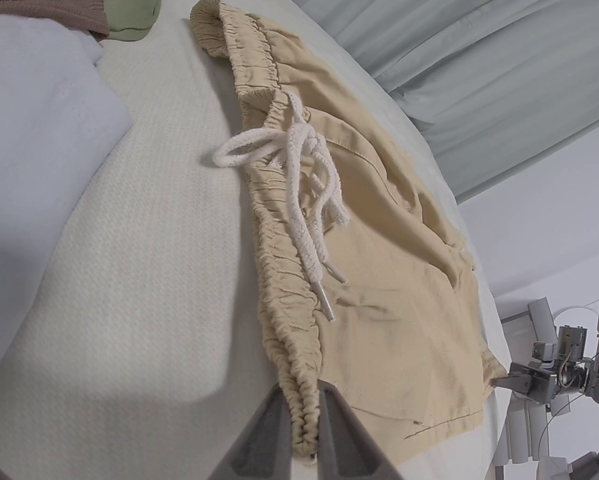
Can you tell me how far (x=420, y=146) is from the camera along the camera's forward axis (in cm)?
91.0

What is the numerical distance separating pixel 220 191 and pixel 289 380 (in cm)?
8.9

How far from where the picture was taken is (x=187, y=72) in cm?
13.5

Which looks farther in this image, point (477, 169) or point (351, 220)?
point (477, 169)

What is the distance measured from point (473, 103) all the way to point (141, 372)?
1.756 m

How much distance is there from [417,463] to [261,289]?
6.97 inches

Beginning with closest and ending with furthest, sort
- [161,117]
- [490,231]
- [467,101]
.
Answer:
[161,117]
[467,101]
[490,231]

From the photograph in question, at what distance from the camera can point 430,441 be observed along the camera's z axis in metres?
0.131

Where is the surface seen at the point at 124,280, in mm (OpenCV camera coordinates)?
(-60, 13, 71)

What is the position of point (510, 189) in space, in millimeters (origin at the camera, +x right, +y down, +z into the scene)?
(1776, -455, 1638)

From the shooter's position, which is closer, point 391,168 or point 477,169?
point 391,168

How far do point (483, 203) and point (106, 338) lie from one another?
2.444 meters

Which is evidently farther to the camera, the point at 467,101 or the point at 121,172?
the point at 467,101

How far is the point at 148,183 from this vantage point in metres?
0.091

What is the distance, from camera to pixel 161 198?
0.093 meters

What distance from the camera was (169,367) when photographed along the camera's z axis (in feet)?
0.220

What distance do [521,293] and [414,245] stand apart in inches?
93.91

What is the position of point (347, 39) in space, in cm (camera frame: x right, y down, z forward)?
(21.6, -91.9, 92.4)

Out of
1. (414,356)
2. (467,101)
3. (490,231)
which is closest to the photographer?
(414,356)

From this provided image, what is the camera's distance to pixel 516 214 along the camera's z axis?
1617mm

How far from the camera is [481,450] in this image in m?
0.226

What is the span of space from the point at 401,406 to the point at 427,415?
0.050 metres

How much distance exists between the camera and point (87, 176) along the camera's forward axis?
0.069 meters
